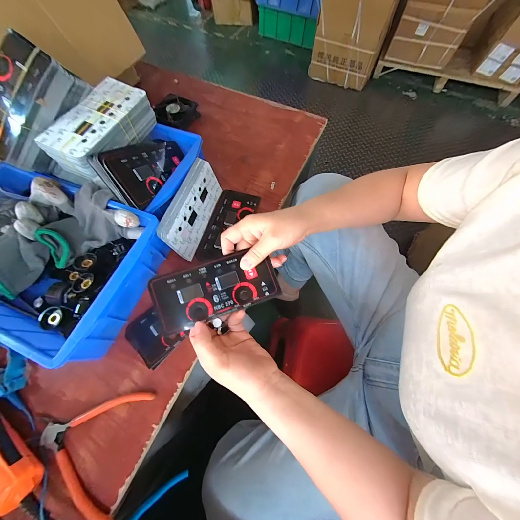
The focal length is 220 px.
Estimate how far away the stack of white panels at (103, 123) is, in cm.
33.7
